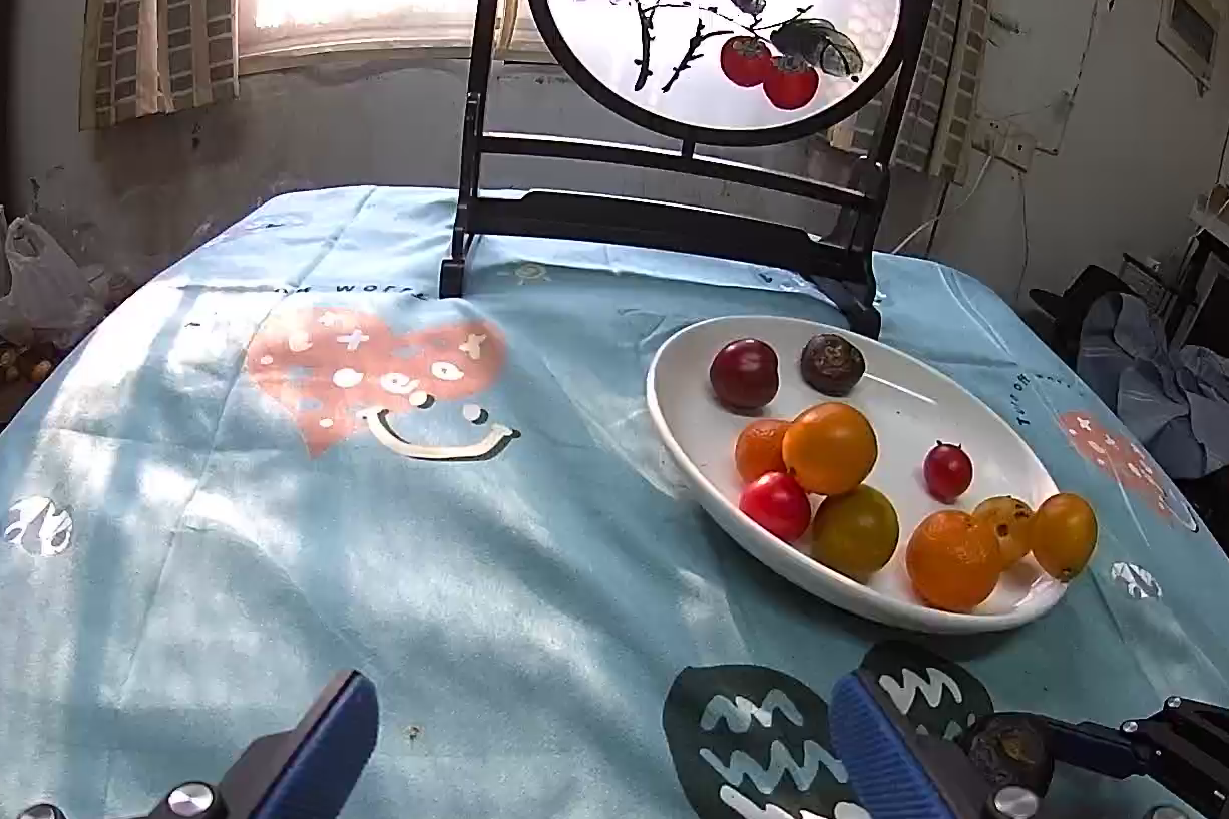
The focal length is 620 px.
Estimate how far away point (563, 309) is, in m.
0.403
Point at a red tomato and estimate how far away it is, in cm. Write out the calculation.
Location: (777, 503)
Opposite edges: (750, 482), (808, 525)
Apparent size = sqrt((808 - 750)^2 + (525 - 482)^2) = 72 px
Physical size ≈ 3.1 cm
Depth = focal length * physical size / apparent size = 620 * 3.1 / 72 = 26.7 cm
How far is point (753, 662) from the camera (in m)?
0.223
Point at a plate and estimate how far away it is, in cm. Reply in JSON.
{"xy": [910, 403], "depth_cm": 38.1}
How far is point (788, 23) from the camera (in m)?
0.350
